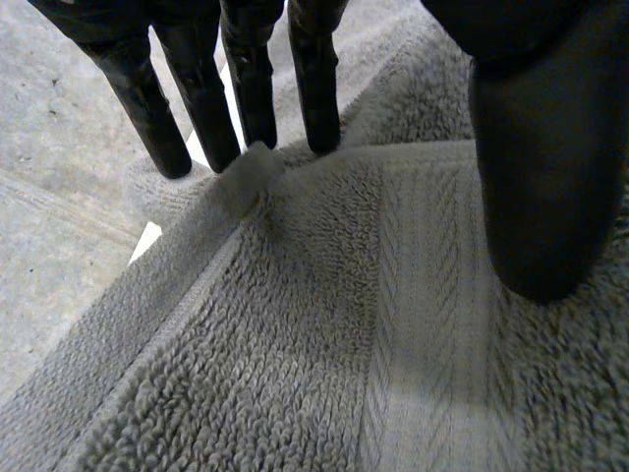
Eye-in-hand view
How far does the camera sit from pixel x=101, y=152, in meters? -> about 0.487 m
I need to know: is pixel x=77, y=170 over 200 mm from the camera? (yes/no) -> yes
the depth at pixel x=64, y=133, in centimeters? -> about 46.2 cm
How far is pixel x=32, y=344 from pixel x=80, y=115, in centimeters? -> about 27.6 cm
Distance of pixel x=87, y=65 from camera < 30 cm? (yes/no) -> no
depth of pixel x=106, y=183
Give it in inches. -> about 19.1 in
